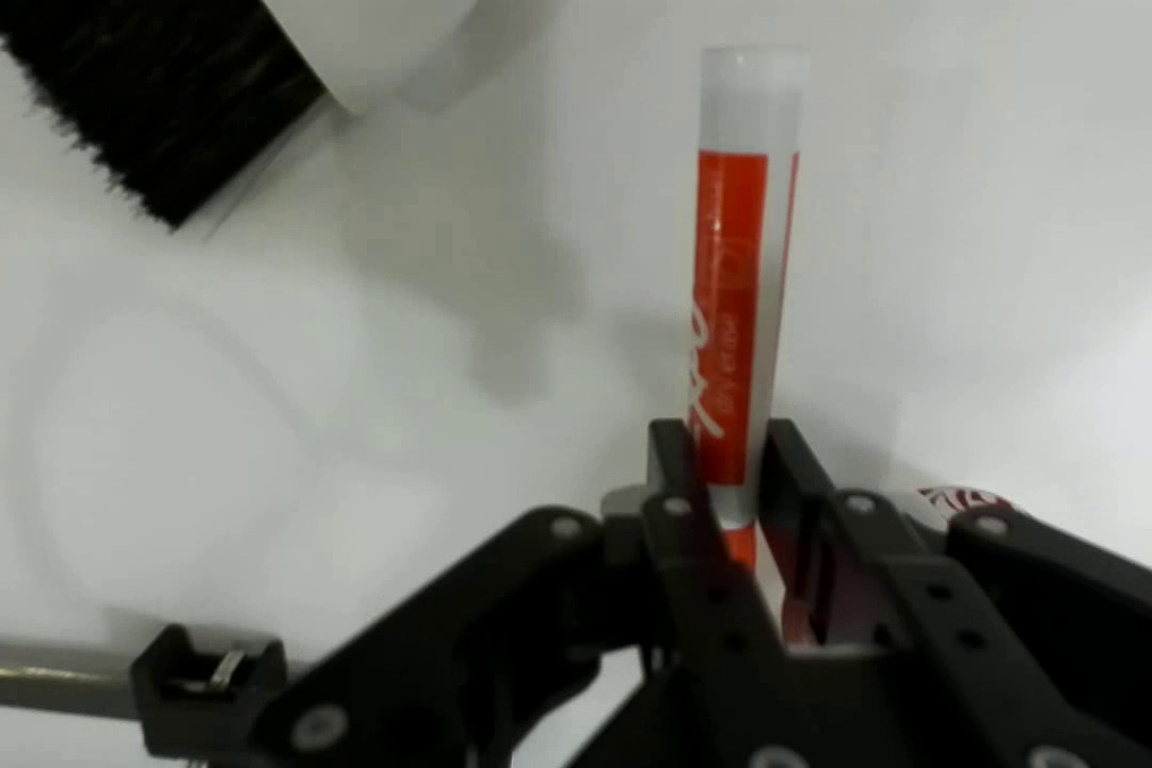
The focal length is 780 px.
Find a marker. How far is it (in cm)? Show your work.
Pixel: (737, 288)
Edge pixels: (691, 304), (782, 311)
Size in the image = √((782 - 691)² + (311 - 304)²) = 91 px
True size ≈ 1.7 cm
Distance = focal length × true size / size in the image = 780 × 1.7 / 91 = 14.6 cm
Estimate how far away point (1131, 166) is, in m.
0.199
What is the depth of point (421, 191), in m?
0.204
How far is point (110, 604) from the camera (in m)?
0.262
